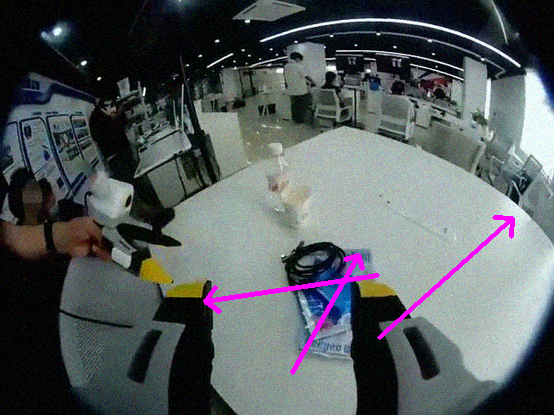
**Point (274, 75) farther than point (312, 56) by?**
0.63 meters.

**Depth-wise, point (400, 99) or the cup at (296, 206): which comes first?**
The cup at (296, 206).

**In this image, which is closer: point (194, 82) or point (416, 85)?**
Point (416, 85).

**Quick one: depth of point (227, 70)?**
4.53 meters.

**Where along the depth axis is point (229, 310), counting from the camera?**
0.29 meters.

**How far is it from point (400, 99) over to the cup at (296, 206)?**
2.37 meters.

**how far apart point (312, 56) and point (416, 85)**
3.18 meters.

